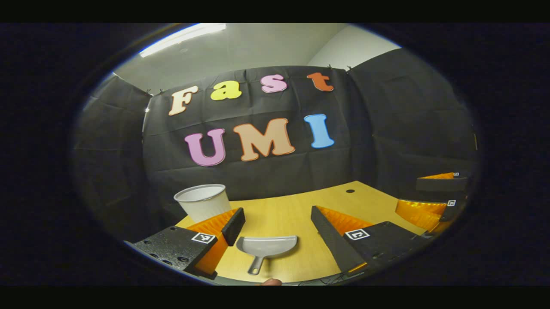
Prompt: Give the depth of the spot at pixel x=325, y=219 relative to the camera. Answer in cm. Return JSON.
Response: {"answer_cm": 10.6}

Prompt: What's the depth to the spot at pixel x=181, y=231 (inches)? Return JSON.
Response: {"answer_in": 2.8}

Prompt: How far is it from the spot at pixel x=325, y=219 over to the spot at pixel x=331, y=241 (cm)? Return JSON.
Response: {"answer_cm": 2.8}

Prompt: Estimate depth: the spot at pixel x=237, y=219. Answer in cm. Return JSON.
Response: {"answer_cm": 12.3}

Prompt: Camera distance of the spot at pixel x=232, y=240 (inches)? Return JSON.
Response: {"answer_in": 3.9}

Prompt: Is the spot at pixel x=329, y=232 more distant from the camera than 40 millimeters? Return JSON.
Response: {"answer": true}

